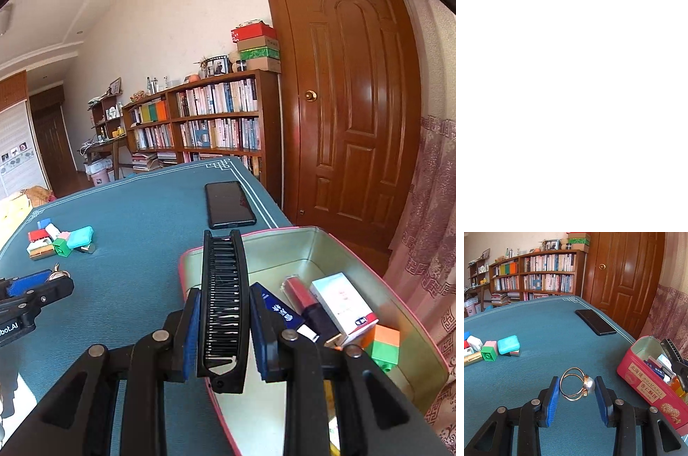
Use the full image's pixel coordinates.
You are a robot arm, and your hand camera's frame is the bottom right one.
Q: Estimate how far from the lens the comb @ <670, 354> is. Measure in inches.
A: 5.7
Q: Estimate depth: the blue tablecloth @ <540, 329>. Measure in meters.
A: 0.335
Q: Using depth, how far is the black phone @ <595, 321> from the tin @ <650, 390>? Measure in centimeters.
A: 27.9
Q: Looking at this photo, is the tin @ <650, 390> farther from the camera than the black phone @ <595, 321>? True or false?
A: False.
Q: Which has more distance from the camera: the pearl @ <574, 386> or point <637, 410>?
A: pearl @ <574, 386>
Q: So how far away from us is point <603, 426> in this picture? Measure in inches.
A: 6.0
